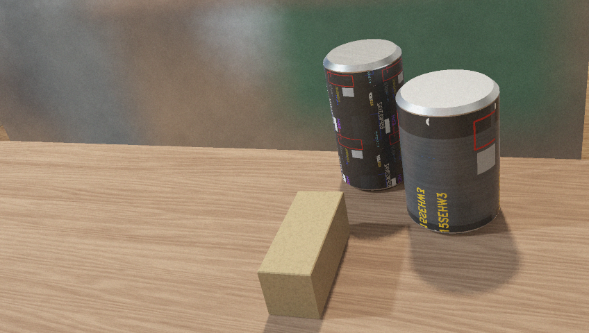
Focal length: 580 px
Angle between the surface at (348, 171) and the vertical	0°
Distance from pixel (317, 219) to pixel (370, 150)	10 cm
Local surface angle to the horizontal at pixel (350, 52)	0°
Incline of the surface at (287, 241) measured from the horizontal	0°
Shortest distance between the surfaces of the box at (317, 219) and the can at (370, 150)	6 cm
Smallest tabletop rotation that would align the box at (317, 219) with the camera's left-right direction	73°
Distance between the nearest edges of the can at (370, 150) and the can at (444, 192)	2 cm
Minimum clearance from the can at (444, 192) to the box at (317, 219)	5 cm
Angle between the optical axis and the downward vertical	60°
